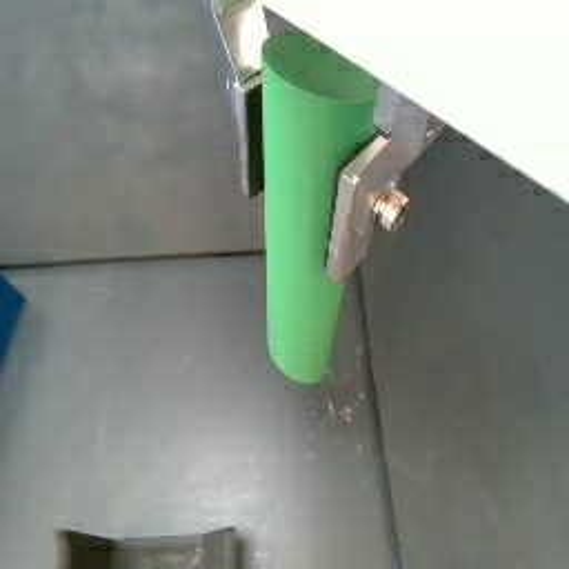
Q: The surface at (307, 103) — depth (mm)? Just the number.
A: 120
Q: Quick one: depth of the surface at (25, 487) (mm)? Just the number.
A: 298
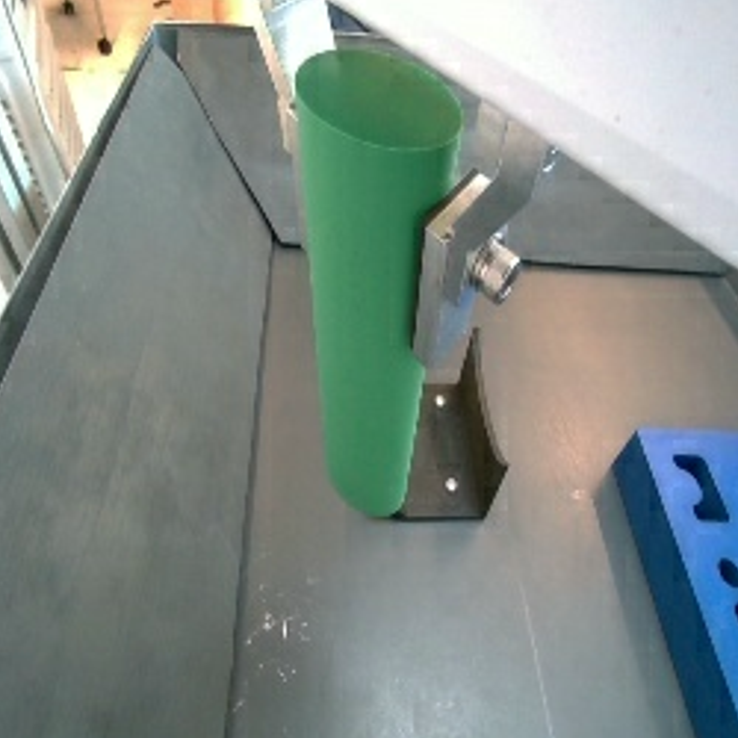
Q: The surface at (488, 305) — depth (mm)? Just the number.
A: 588
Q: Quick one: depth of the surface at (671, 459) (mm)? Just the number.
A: 432
